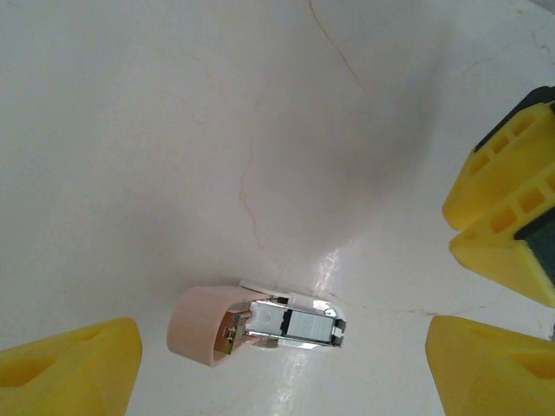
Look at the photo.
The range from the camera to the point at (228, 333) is 11.9 centimetres.
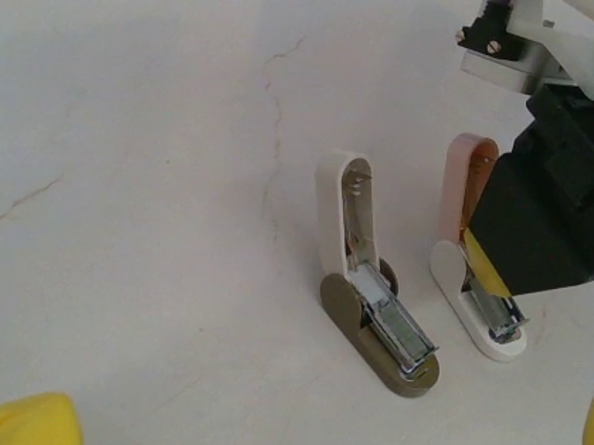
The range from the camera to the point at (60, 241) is 25.2 centimetres.
